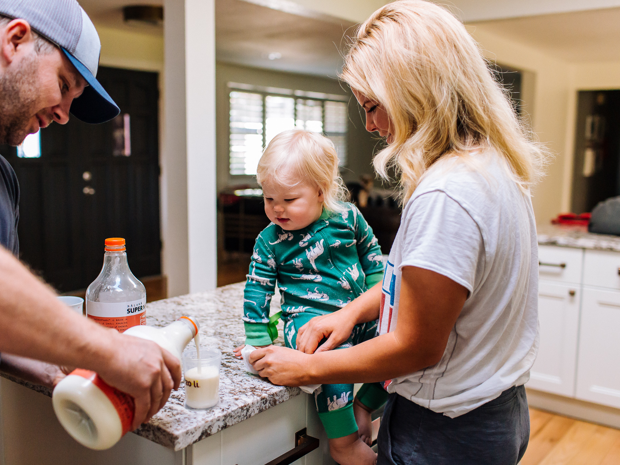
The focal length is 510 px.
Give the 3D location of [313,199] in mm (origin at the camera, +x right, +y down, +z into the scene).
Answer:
(8, -74, 1142)

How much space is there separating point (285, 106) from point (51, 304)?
318 inches

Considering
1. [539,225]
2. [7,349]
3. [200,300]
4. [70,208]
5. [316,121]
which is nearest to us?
[7,349]

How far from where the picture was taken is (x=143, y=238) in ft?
18.9

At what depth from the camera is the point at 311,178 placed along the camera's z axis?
1132mm

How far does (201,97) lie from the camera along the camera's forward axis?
2568 millimetres

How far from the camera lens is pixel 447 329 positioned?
75 centimetres

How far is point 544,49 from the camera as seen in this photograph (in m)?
5.40

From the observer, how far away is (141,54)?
18.4 feet

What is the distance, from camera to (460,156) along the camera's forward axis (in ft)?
2.52

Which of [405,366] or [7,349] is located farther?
[405,366]

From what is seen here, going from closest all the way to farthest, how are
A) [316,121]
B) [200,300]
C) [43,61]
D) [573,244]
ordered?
[43,61] → [200,300] → [573,244] → [316,121]

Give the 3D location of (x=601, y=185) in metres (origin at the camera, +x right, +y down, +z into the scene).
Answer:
(3.70, -0.60, 6.57)

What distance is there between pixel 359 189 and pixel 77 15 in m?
5.74

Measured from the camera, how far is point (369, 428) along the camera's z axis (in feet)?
3.80

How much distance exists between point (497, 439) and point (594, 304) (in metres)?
2.05

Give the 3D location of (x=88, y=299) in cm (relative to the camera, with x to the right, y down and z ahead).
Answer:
(-43, 13, 100)

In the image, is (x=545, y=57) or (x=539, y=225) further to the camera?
(x=545, y=57)

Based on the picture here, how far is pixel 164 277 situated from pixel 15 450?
4842 millimetres

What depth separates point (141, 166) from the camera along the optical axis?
5678 mm

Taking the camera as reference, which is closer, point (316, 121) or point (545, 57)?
point (545, 57)

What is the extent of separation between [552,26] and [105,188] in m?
4.50

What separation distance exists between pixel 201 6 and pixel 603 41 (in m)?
4.26
